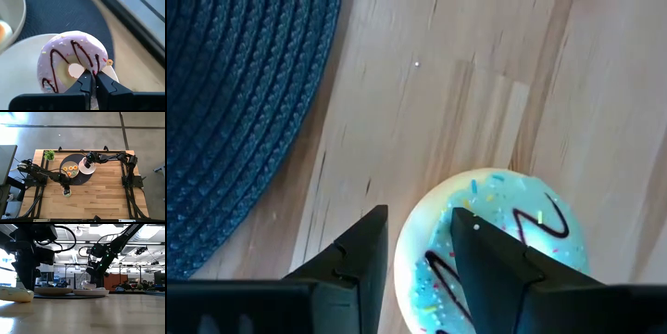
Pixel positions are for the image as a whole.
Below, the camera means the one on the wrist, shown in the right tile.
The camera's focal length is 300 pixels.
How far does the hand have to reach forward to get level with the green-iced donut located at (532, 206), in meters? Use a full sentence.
In the pointing direction, the distance still to close between the jaws and the green-iced donut located at (532, 206) is 0.007 m.

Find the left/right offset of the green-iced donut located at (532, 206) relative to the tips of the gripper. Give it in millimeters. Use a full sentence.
The arm's lateral step to align the jaws with the green-iced donut located at (532, 206) is 41 mm right.

